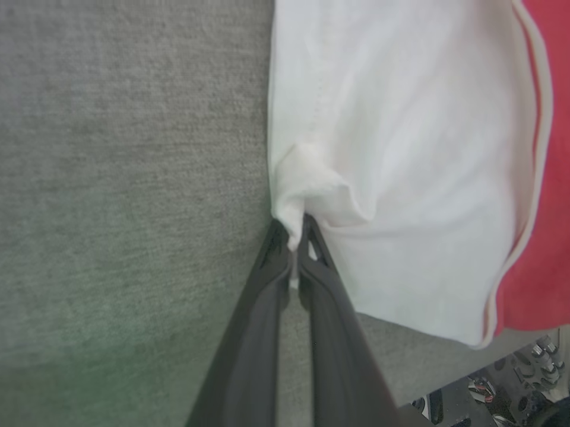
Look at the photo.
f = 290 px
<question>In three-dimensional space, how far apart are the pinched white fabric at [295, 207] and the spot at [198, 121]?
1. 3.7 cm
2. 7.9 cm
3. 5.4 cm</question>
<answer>1</answer>
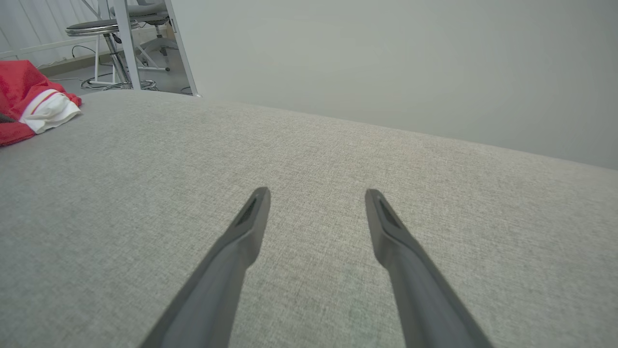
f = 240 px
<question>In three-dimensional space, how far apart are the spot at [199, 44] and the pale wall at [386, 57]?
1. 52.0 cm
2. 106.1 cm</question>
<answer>1</answer>
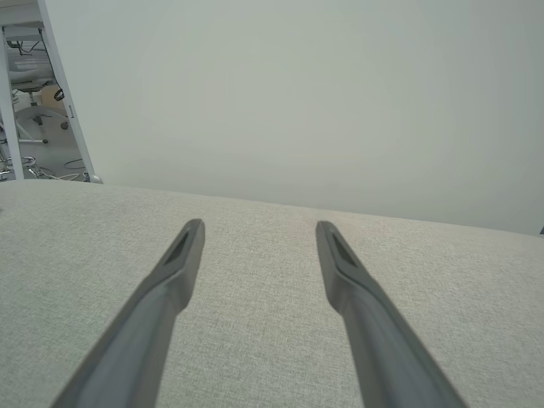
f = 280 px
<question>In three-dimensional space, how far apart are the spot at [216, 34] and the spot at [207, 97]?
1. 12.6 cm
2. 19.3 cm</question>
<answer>1</answer>
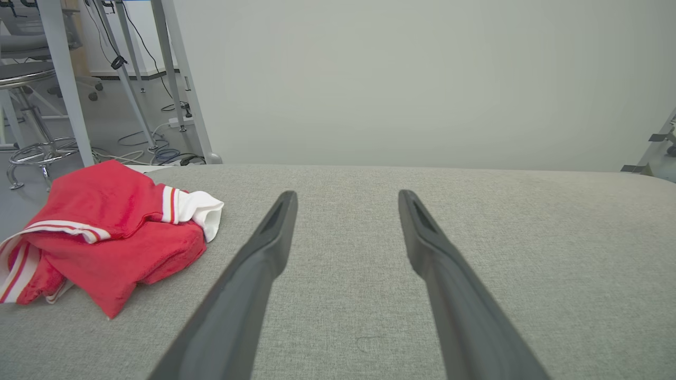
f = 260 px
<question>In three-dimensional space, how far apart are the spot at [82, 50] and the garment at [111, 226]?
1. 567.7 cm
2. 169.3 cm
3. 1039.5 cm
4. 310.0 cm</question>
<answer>4</answer>
